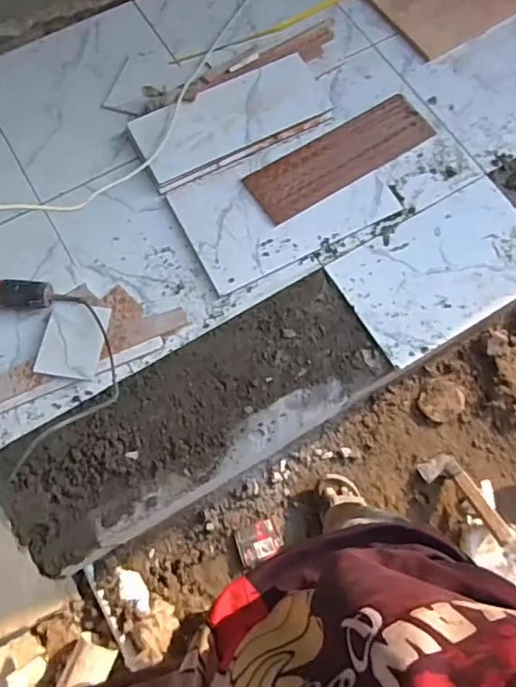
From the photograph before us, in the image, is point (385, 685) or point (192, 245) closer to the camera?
point (385, 685)

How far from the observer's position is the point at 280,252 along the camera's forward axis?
1.273m

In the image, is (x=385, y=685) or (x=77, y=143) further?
(x=77, y=143)

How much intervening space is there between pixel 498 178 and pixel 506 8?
579 mm

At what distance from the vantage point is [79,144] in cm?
138.8

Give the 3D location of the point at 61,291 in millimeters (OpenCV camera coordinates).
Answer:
(-456, -123, 1255)

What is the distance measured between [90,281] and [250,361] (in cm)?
42.4

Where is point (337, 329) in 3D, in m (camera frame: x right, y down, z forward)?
(0.185, -0.035, 1.251)

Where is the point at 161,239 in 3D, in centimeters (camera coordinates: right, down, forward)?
(-23.6, -25.7, 130.8)

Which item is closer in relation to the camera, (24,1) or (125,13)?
(24,1)

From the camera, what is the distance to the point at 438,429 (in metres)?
1.437

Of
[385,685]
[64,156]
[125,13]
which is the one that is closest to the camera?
[385,685]

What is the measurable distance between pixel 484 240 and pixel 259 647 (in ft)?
3.792

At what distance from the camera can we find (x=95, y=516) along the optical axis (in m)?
1.145

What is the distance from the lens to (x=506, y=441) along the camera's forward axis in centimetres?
143.0

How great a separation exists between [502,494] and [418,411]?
0.906 feet

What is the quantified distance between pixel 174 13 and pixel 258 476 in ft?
4.403

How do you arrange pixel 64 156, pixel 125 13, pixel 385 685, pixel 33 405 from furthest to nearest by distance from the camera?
pixel 125 13 > pixel 64 156 > pixel 33 405 > pixel 385 685

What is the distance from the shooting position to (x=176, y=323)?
3.926ft

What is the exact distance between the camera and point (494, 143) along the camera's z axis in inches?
54.54

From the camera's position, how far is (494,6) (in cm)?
152.6

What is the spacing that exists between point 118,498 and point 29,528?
0.181 metres

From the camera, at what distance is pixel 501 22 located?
1499 millimetres
